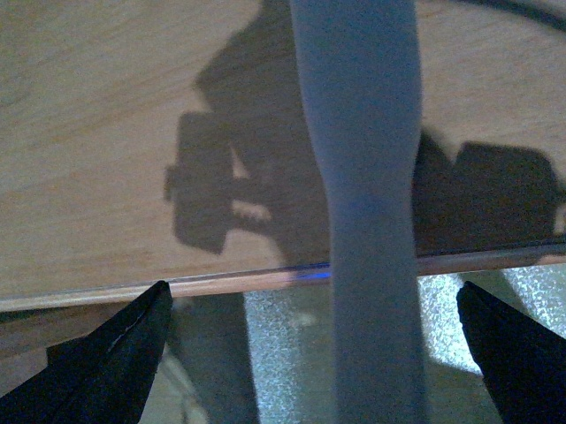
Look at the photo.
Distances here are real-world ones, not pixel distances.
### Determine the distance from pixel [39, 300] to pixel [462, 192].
approx. 26.1 cm

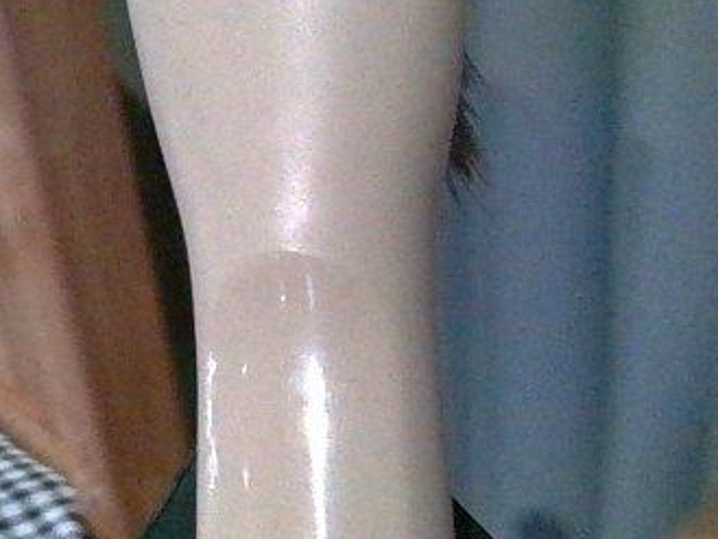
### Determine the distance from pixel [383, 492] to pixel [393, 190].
approx. 2.7 cm

